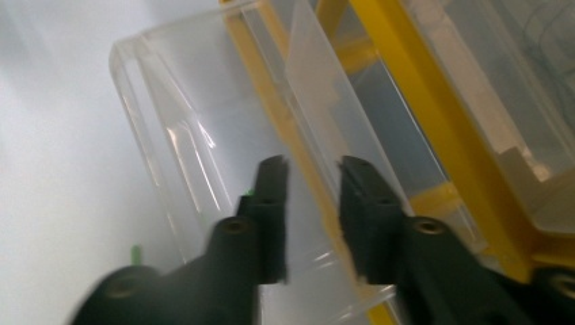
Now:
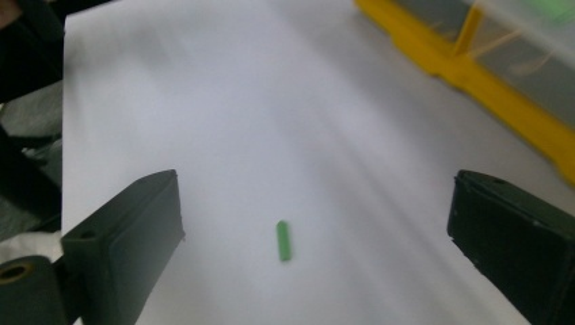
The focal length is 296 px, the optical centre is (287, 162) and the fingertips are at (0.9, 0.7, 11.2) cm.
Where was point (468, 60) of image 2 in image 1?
[291, 125]
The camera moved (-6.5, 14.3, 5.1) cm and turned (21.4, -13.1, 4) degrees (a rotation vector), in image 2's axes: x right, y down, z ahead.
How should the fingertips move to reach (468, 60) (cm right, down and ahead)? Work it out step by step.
Same point in image 1: (291, 125)
Lens distortion: small
Without the rotation = (291, 125) rotated by (-21.4, 13.1, -4) degrees = (363, 236)
Disparity in y = 236 − 60 = 176 px
Pixels from centre = 236 − 162 = 74 px
Depth = (focal length × move down − pixels from centre × move ahead) ÷ disparity = (296 × 14.3 − 74 × 5.1) ÷ 176 = (4232.8 − 377.4) ÷ 176 = 3855.4 ÷ 176 = 21.9 cm
Right of the camera ≈ 13.6 cm
Down from the camera ≈ -7.6 cm
Offset = (right, down, depth) − fingertips = (13.6, -7.6, 21.9) − (0.9, 0.7, 11.2) = (12.7, -8.3, 10.7) cm
Would the fingertips close on that exact spot? no
